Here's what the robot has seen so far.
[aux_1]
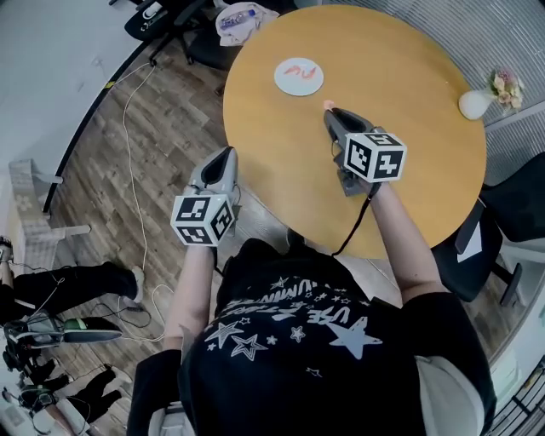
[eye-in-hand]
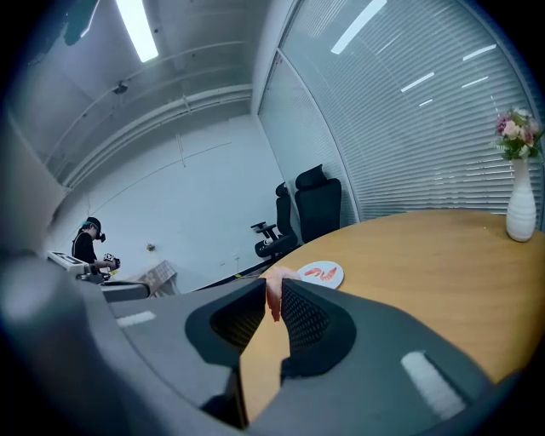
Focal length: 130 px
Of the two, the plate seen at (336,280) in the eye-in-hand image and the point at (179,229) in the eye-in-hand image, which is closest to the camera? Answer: plate seen at (336,280) in the eye-in-hand image
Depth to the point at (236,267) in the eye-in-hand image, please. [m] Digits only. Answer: 1.93
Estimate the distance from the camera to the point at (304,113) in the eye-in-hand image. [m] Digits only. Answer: 0.91
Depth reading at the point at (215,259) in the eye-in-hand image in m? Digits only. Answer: 1.84
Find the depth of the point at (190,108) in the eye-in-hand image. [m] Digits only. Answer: 1.32
